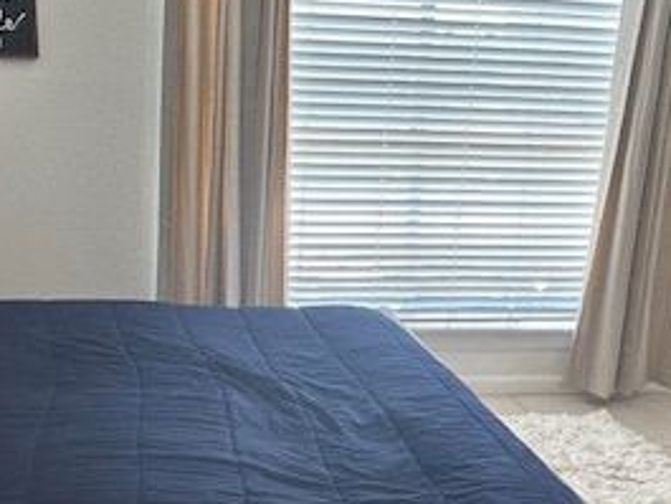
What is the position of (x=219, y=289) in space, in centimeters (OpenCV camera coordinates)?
(-43, 14, 358)

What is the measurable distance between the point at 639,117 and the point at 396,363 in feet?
6.12

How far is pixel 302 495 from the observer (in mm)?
1729

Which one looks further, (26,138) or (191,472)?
(26,138)

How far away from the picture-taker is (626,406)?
4055 millimetres

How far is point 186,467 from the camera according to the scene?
1.79 m

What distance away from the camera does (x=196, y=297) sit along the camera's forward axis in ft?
11.6

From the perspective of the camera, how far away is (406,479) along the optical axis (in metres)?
1.82

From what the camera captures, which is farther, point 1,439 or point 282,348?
point 282,348

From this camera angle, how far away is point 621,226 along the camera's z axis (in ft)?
12.8

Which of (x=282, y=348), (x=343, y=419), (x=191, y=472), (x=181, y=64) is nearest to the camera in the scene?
(x=191, y=472)

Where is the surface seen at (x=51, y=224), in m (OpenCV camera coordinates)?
(-1.03, -0.10, 3.54)

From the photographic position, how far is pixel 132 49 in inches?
138

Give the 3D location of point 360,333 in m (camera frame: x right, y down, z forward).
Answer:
(0.07, 0.23, 2.73)

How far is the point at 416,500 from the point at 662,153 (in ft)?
8.38

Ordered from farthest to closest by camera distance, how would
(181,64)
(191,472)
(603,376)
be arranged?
(603,376)
(181,64)
(191,472)

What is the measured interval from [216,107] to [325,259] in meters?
0.78

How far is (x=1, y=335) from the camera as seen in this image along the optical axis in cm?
256

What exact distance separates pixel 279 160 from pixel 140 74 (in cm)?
57

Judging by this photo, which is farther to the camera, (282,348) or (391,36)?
(391,36)

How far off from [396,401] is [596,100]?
2214 millimetres

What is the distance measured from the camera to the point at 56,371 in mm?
2308

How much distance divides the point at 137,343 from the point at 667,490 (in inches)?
71.8
